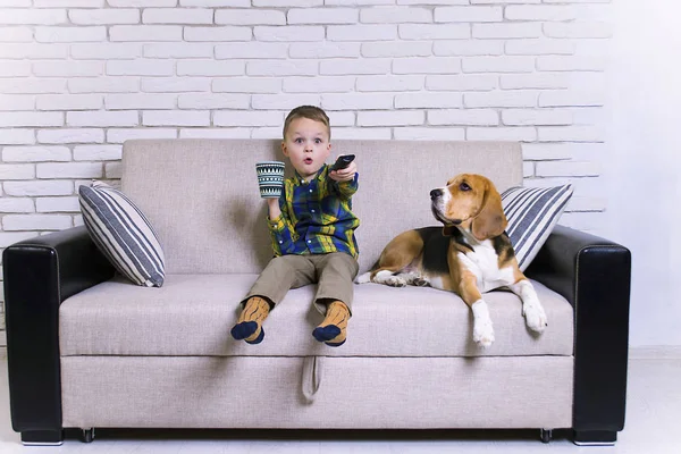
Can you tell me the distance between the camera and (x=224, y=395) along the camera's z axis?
95.2 inches

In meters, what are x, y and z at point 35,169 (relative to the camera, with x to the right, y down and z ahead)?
(-1.45, -0.27, 3.55)

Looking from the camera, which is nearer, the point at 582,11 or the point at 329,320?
the point at 329,320

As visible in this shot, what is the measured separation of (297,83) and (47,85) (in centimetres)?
118

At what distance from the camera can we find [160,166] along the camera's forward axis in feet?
10.3

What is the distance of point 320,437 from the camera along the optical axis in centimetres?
256

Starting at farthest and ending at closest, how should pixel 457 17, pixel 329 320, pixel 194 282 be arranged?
pixel 457 17 → pixel 194 282 → pixel 329 320

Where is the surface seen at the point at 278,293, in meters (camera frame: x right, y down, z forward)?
(-0.20, 0.22, 2.43)

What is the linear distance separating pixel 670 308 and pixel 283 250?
1988 mm

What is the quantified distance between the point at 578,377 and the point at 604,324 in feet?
0.63

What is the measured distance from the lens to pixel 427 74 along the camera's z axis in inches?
138

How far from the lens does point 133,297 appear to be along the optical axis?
2.47 metres

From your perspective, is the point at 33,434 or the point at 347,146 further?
the point at 347,146

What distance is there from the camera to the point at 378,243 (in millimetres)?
3064

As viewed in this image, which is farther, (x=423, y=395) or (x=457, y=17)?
(x=457, y=17)

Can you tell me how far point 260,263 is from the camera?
304 cm

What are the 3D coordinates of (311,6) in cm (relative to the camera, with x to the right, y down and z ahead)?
(-13, -102, 347)

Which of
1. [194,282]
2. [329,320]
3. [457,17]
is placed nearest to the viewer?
[329,320]

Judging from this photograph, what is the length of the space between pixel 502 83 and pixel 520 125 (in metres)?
0.22

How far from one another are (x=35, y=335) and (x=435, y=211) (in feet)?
4.51

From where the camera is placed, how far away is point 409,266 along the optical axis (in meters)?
2.88

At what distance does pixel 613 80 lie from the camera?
3.54 metres

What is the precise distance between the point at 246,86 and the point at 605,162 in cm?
174
